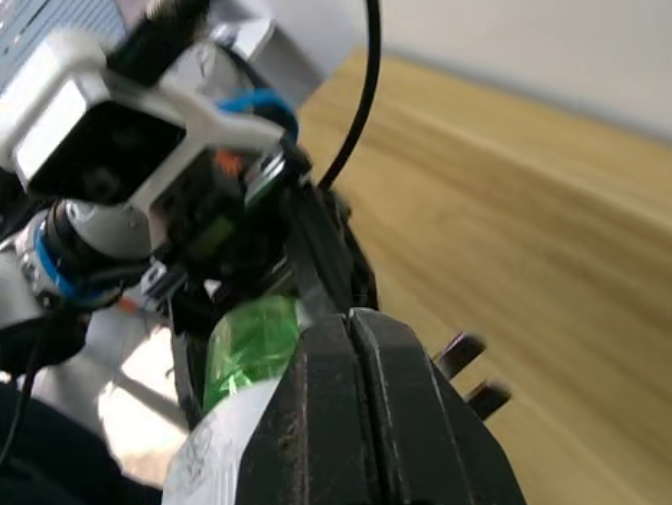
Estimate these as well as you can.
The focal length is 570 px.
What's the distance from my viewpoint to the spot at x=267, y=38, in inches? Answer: 40.1
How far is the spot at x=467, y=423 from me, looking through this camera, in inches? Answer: 2.7
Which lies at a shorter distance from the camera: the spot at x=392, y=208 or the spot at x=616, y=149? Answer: spot at x=616, y=149
